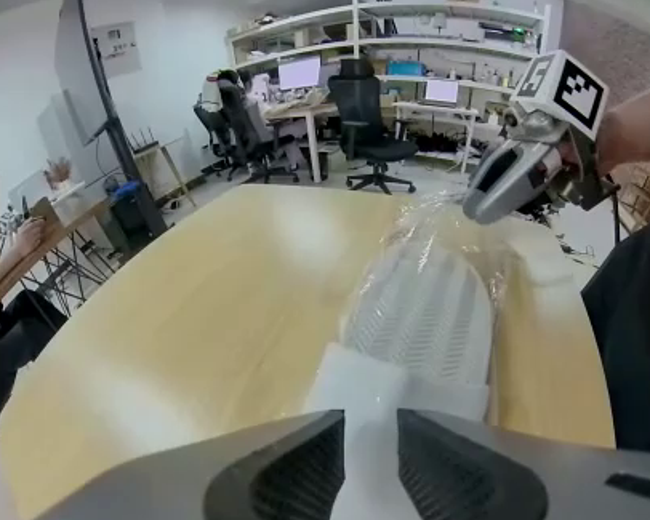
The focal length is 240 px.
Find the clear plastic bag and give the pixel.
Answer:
[450, 223]

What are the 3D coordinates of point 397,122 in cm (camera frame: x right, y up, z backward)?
(61.0, 126.2, -201.4)

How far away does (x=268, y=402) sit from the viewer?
15.6 cm

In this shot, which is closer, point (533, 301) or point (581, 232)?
point (533, 301)

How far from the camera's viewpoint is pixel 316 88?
2.380 metres

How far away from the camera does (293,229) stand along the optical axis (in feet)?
1.125

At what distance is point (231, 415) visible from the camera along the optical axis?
0.151m

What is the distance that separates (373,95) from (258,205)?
1.987m

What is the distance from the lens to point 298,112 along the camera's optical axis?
2.135 metres

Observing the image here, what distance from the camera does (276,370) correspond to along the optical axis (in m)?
0.176

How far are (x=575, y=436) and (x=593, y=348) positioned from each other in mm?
94

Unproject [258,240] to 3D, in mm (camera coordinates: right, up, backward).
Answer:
(-90, 27, -332)

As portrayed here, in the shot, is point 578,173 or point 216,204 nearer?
point 578,173

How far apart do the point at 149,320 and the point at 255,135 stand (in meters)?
2.311

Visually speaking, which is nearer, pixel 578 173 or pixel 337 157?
pixel 578 173

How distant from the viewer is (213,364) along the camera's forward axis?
0.619 feet

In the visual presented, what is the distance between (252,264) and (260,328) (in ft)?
0.329

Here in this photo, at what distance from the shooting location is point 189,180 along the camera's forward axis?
298.1 cm
